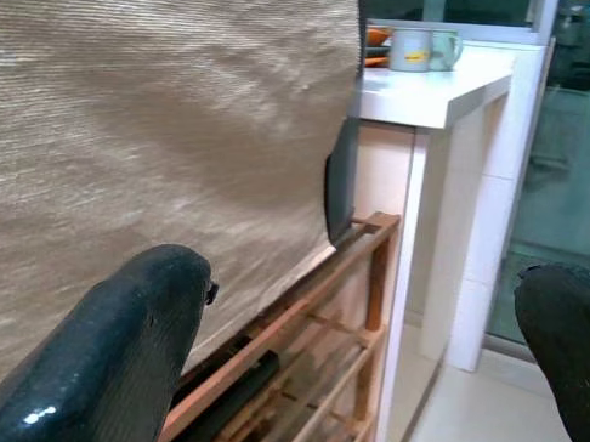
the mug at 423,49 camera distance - 91.3 centimeters.
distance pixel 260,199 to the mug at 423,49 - 67.8 centimeters.
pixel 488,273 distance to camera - 109.8 centimeters.
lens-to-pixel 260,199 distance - 37.3 centimeters.
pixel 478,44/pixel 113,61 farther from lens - Pixel 478,44.
